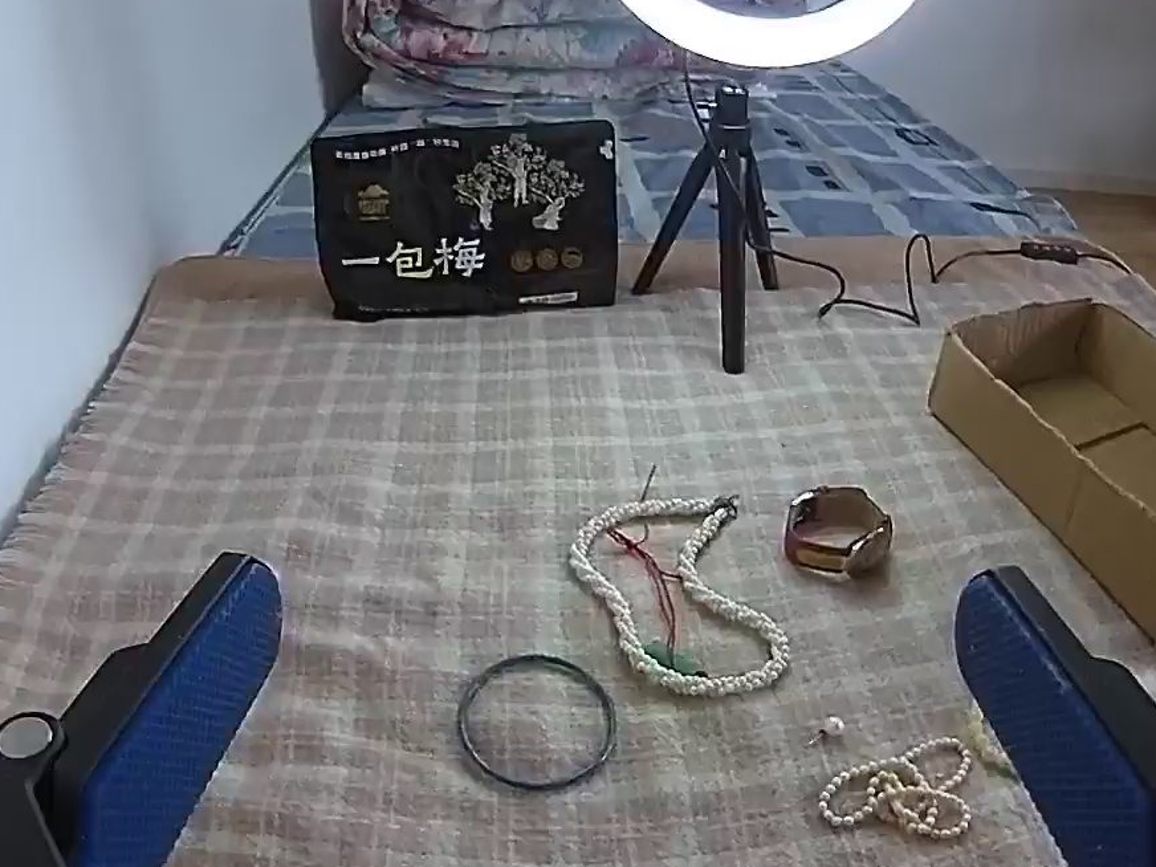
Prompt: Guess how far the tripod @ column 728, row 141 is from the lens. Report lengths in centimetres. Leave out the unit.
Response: 58.0

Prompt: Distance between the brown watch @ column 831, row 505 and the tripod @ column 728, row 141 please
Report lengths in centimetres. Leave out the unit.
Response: 27.6

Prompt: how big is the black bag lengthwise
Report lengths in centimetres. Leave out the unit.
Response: 23.5

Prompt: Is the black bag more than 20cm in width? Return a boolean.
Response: False

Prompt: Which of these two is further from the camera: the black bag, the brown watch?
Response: black bag

